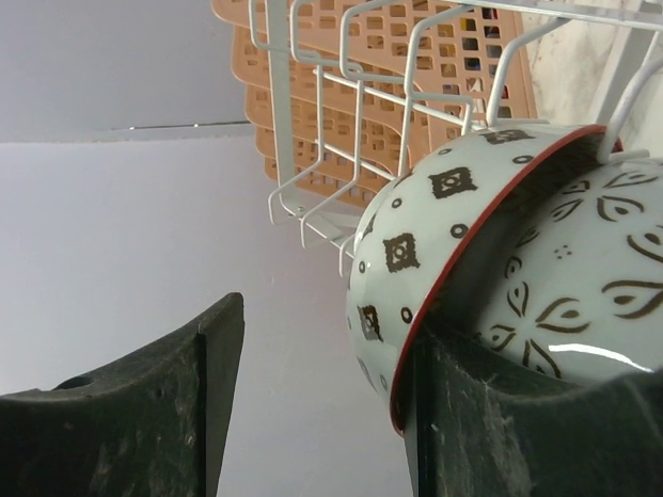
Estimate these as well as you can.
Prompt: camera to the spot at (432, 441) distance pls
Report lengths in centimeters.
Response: 8.9

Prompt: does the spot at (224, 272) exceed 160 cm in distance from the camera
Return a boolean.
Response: false

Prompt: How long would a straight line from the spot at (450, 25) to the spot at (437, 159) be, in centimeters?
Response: 30.4

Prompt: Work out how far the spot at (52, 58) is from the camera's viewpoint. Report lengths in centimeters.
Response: 52.8

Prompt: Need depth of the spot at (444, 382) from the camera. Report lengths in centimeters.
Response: 8.0

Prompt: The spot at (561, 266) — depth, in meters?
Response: 0.091

